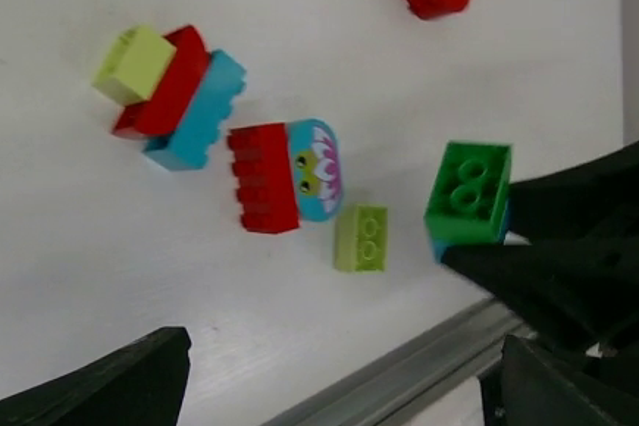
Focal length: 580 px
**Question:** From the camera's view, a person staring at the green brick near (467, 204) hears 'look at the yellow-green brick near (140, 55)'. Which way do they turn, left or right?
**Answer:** left

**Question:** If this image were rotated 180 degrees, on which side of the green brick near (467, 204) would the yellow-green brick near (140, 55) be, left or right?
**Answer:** right

